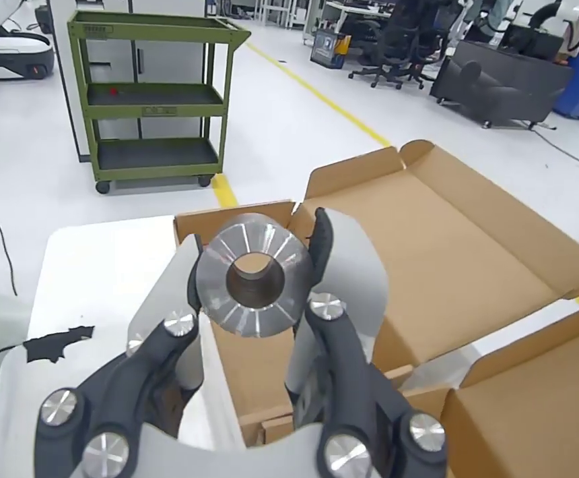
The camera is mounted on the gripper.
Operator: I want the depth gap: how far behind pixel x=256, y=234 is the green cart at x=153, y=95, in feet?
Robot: About 4.1 feet
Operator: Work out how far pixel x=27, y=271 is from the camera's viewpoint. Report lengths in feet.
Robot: About 3.5 feet
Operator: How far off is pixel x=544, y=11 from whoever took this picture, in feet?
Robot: About 7.8 feet
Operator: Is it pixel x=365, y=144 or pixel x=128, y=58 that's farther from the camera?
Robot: Pixel x=365, y=144
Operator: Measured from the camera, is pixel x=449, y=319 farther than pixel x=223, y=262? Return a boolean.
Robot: True
